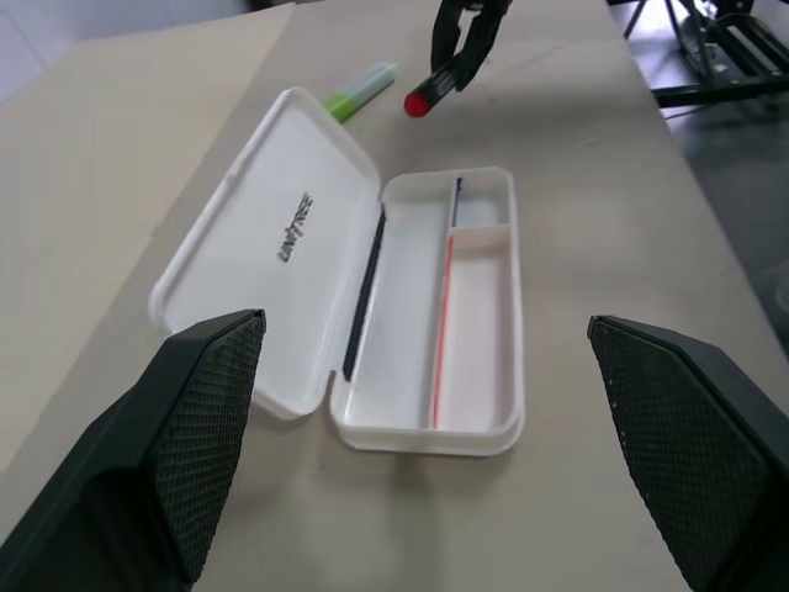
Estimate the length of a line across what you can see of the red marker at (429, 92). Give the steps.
Physical size ≈ 4.1 cm
Endpoints: (407, 112), (453, 73)
Size in pixels = √((453 − 407)² + (112 − 73)²) = 60 px
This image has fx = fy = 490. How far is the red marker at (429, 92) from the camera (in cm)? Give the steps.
Distance from the camera = focal length × physical size ÷ size in pixels = 490 × 4.1 ÷ 60 = 33.5 cm
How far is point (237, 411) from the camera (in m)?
0.09
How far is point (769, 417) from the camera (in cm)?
6.2
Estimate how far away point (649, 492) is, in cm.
8.0
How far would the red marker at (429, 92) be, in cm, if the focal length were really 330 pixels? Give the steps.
Distance from the camera = focal length × physical size ÷ size in pixels = 330 × 4.1 ÷ 60 = 22.5 cm
